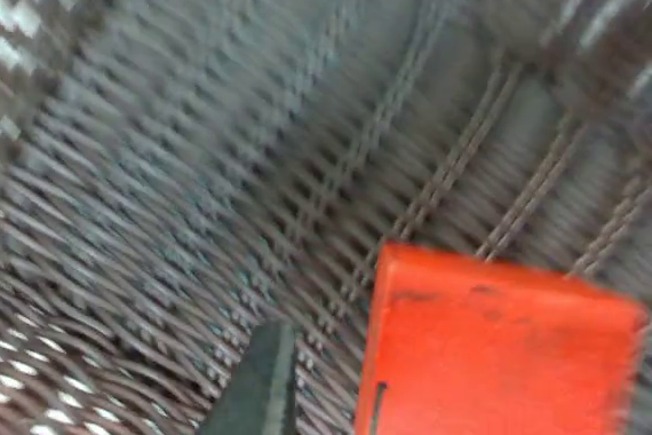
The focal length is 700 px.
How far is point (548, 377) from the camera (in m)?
0.140
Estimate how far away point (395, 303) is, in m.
0.143
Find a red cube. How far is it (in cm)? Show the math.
Position in the image: (493, 348)
Edges: (367, 337), (633, 376)
Apparent size = sqrt((633 - 367)^2 + (376 - 337)^2) = 269 px
Physical size ≈ 5.2 cm
Depth = focal length * physical size / apparent size = 700 * 5.2 / 269 = 13.5 cm
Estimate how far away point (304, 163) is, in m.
0.192
